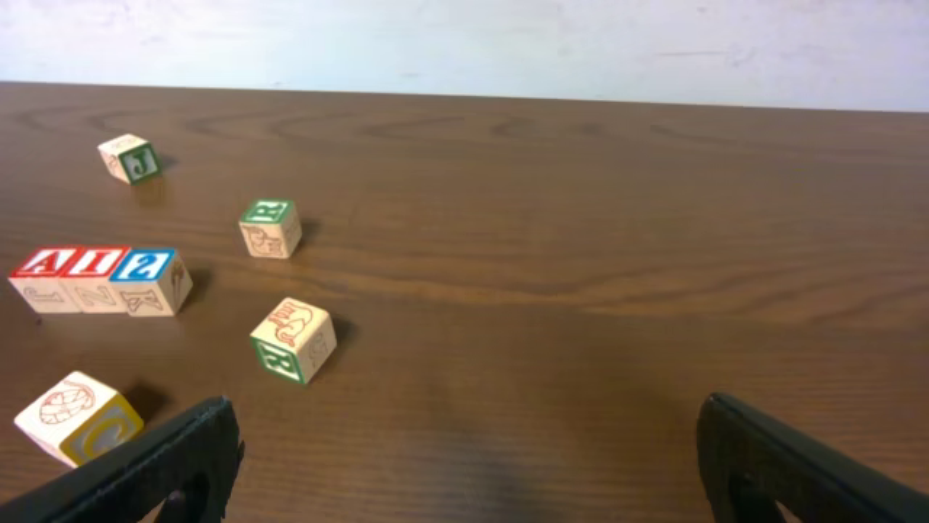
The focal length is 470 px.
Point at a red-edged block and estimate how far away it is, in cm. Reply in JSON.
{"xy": [34, 278], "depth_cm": 27.5}
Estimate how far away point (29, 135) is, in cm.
48.1
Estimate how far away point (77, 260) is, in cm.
28.5
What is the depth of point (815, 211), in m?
0.385
